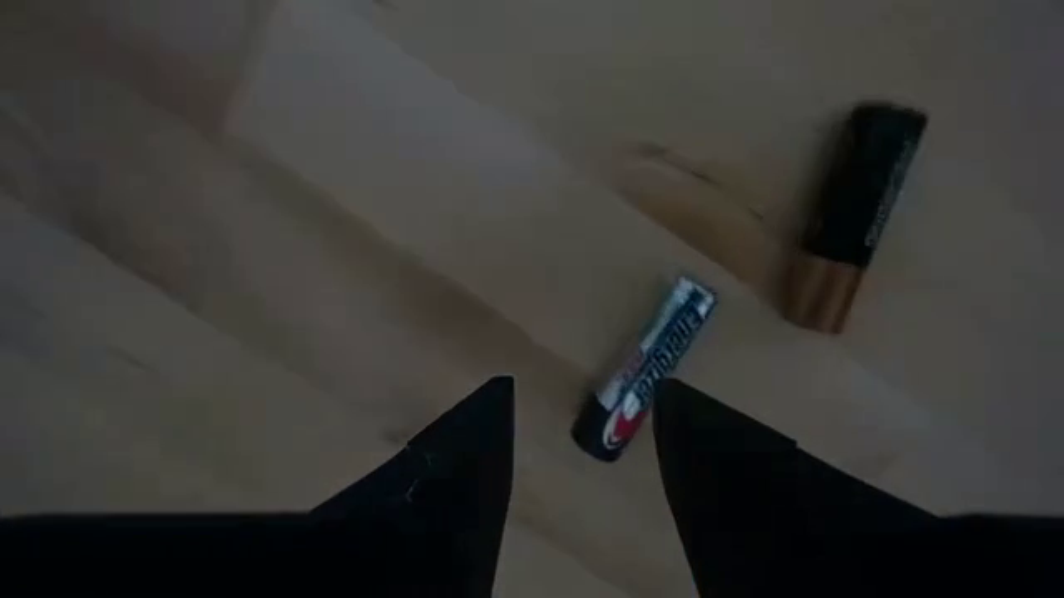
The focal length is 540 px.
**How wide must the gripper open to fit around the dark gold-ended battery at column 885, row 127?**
1.5 cm

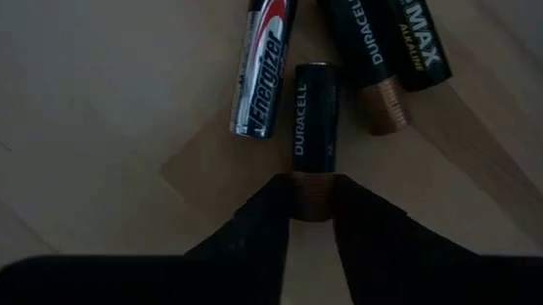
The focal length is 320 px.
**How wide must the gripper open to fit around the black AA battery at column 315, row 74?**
1.3 cm

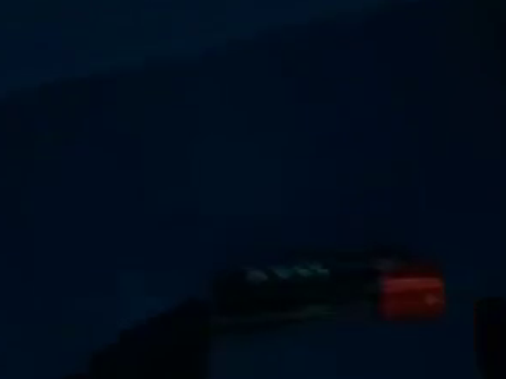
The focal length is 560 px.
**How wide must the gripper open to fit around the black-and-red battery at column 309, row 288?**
1.4 cm

